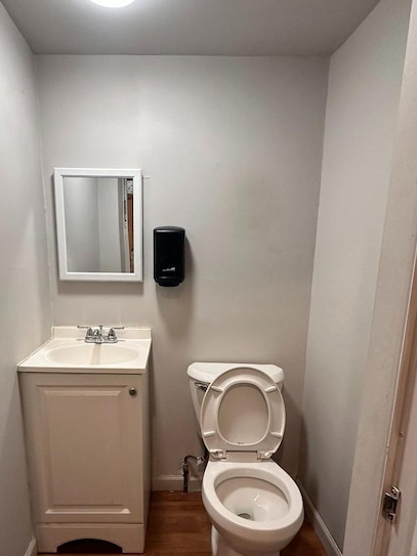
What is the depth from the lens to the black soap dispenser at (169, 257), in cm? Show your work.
Edges: (169, 226), (169, 288)
Real span parallel to the image plane ≈ 31.4 cm
Span in pixels = 288 − 226 = 62 px
Focal length ≈ 340 px
Distance = focal length × real span ÷ span in pixels = 340 × 31.4 ÷ 62 = 172.2 cm
